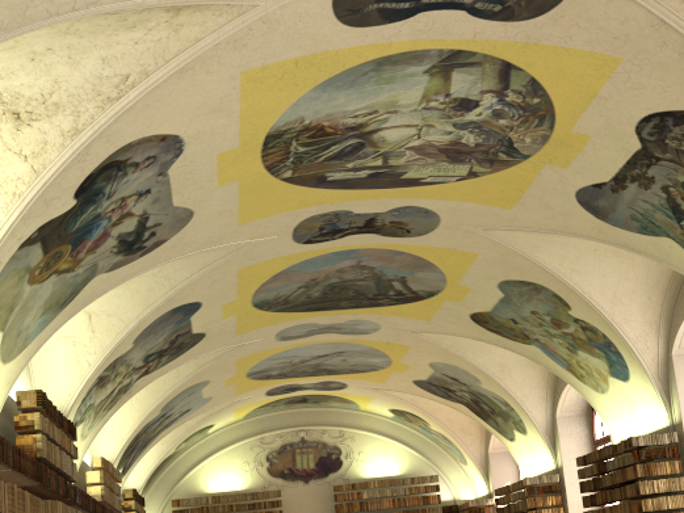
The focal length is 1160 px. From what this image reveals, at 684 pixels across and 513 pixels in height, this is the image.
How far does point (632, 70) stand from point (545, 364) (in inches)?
493

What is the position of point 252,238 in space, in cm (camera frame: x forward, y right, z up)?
(1846, -140, 28)

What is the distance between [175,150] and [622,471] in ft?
37.7

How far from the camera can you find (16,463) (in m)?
13.7

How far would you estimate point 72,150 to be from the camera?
39.3 feet

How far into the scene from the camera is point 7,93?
11.4 meters

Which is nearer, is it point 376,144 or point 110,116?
point 110,116

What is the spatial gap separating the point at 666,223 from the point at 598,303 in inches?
167

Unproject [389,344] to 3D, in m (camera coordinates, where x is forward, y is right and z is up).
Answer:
(28.22, 1.15, -2.14)

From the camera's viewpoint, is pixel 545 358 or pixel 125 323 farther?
pixel 545 358

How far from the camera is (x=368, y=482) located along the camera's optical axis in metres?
36.6

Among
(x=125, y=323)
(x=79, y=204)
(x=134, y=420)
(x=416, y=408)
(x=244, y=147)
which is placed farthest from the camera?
(x=416, y=408)

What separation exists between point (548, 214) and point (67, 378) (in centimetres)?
843

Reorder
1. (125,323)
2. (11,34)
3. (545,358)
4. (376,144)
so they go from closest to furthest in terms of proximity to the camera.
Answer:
1. (11,34)
2. (376,144)
3. (125,323)
4. (545,358)

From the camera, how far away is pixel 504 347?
83.3ft

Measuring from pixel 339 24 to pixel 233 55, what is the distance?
3.71 feet

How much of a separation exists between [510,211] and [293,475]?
69.1ft

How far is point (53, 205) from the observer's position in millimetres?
12745

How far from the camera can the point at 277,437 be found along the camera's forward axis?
37550 mm

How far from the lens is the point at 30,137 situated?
1181cm

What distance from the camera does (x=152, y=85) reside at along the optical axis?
1179 centimetres

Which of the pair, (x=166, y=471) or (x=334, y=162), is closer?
(x=334, y=162)

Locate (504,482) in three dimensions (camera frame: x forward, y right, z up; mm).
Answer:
(35743, 5073, -7039)
